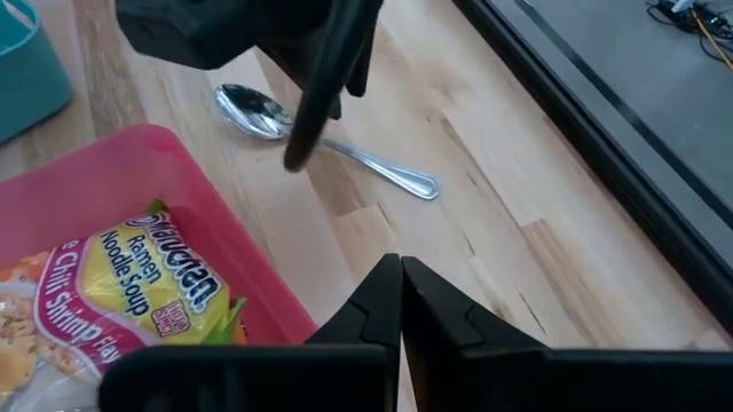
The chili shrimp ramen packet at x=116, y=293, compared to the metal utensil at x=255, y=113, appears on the left side in the image.
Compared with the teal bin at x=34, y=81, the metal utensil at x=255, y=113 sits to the right in the photo.
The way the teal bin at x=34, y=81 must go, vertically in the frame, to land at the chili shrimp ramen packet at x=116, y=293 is down.
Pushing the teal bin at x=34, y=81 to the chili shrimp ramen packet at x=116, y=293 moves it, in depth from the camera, closer
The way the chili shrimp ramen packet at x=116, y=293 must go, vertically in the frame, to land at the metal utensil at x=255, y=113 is up.
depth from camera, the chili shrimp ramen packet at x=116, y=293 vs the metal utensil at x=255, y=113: closer
